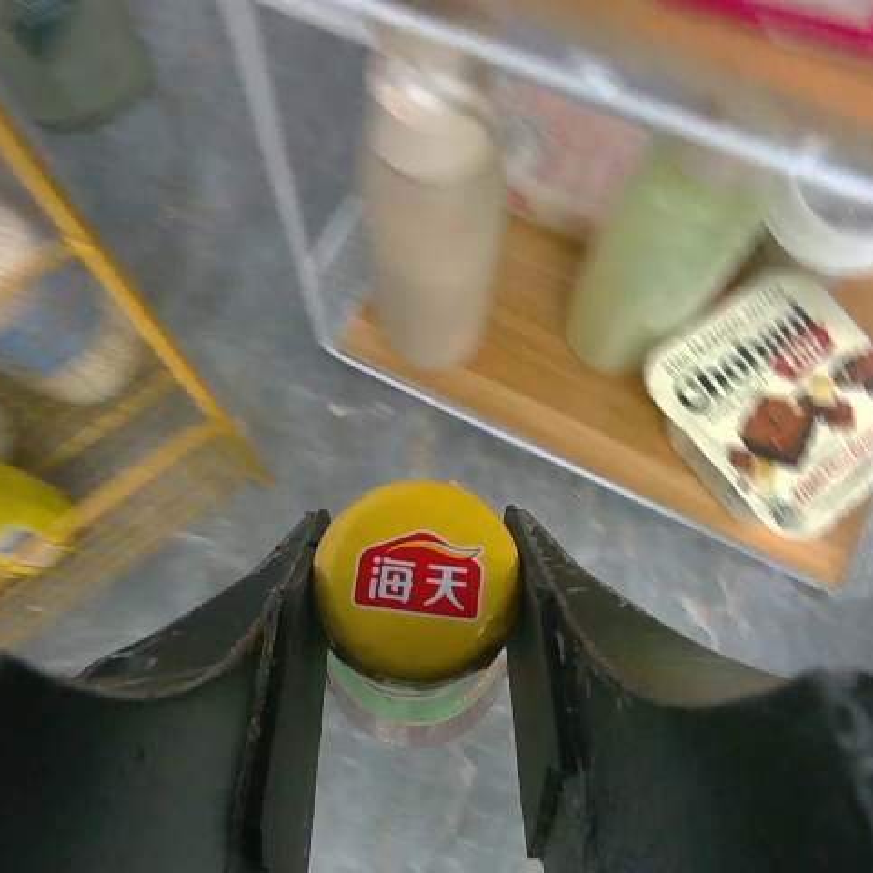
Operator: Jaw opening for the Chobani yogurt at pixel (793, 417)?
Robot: It's about 10.7 cm across.
